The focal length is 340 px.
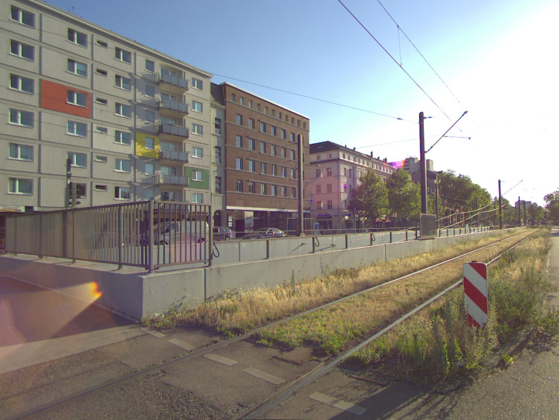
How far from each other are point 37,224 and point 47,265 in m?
1.62

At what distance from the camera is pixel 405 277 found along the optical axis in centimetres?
936

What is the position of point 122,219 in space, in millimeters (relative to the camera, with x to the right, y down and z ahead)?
(-2821, 163, 6141)

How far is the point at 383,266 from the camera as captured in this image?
37.0 ft

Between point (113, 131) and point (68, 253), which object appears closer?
point (68, 253)

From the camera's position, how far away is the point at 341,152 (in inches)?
2957

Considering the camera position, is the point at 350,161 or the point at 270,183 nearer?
the point at 270,183

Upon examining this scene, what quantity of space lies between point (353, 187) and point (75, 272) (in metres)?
74.1

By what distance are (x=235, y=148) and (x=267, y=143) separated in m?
7.29

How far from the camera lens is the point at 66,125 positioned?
1255 inches

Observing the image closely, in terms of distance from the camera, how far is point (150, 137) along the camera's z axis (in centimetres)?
3866

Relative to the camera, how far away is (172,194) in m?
41.6

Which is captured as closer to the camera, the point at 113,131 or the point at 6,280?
the point at 6,280

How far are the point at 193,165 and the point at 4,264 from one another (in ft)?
112

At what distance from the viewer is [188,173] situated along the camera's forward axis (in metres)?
42.2

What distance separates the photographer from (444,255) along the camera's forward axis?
50.7 feet

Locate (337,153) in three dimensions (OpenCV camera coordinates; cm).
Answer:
(1238, -1145, 7350)

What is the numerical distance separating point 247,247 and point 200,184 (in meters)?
26.5

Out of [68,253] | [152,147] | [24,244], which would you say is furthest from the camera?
[152,147]

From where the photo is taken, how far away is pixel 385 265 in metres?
11.3

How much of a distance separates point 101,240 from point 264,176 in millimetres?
47301

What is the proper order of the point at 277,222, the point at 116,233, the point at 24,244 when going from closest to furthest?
the point at 116,233 → the point at 24,244 → the point at 277,222

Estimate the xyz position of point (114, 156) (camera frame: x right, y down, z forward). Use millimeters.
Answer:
(-16969, -5254, 35251)
